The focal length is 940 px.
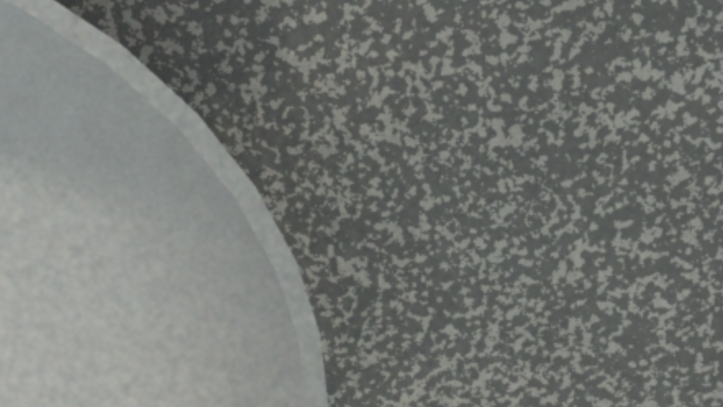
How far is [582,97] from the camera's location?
136 millimetres

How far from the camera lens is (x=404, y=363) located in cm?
15.6

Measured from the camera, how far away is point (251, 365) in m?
0.140

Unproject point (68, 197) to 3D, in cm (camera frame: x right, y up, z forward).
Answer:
(-4.4, 0.1, 14.0)

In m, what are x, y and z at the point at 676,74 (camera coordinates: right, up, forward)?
(0.045, 0.018, 0.134)

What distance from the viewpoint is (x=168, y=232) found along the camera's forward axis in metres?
0.138

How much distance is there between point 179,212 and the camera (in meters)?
0.133

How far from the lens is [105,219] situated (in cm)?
14.1

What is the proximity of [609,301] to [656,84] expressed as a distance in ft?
0.119

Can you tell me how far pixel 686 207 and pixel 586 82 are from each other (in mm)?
26

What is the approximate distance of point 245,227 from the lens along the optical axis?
12.1 centimetres

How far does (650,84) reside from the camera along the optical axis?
13.5 cm

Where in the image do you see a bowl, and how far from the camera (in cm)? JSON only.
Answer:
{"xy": [59, 266], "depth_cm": 14.5}
